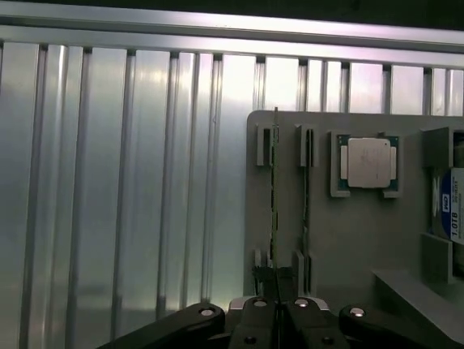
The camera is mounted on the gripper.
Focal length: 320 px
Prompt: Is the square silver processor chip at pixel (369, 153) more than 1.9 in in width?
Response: no

